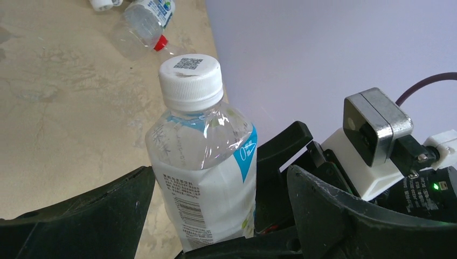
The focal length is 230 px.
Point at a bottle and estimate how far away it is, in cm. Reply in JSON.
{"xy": [202, 136], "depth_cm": 11.7}
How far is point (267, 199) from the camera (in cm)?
21.7
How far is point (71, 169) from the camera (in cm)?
32.9
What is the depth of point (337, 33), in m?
0.57
